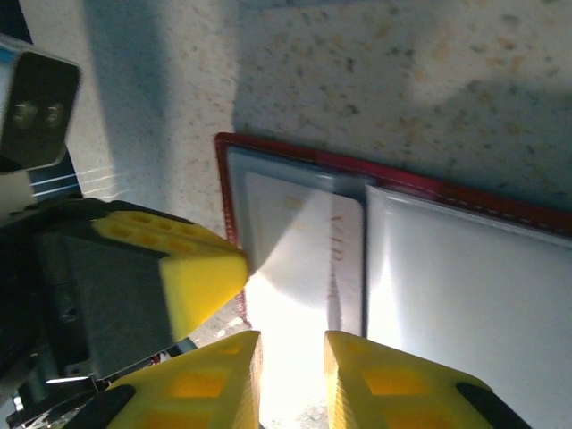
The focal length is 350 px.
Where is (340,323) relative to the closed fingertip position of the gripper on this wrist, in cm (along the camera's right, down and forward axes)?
(1.8, 0.4, 3.5)

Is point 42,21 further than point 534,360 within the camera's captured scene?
Yes

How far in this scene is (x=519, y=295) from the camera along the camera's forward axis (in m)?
0.076

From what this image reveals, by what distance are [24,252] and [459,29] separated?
0.489 feet

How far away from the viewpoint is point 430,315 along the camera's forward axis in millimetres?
96

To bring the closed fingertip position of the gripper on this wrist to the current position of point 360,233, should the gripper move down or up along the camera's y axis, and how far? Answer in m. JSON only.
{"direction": "up", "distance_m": 0.030}

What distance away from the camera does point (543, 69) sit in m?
0.062

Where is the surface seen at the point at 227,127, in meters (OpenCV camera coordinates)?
(-0.026, -0.039, 0.152)

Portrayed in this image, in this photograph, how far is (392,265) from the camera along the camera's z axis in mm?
99

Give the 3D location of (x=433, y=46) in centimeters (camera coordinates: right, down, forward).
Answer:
(3.2, -3.8, 7.6)

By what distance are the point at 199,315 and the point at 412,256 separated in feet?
0.280

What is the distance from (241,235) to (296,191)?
0.158 ft

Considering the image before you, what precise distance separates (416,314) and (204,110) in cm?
12.6

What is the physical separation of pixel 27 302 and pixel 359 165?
127mm

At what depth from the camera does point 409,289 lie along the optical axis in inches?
3.82

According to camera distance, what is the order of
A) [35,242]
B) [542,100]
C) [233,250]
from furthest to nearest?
[233,250], [35,242], [542,100]

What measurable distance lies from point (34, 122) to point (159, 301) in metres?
0.082

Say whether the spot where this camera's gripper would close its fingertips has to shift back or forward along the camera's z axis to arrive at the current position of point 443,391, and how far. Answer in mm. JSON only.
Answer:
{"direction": "back", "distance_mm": 33}

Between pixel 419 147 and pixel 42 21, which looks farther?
pixel 42 21

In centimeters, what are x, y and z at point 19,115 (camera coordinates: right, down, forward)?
(-9.3, -3.6, 12.0)

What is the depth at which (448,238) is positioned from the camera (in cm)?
8.3

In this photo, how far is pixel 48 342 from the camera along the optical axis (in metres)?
0.133

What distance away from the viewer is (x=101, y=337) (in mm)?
129

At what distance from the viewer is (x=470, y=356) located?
0.091 m

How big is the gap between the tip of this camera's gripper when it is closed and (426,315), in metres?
0.038

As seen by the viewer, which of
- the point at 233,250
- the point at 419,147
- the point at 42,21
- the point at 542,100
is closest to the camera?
the point at 542,100

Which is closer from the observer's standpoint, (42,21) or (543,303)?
(543,303)
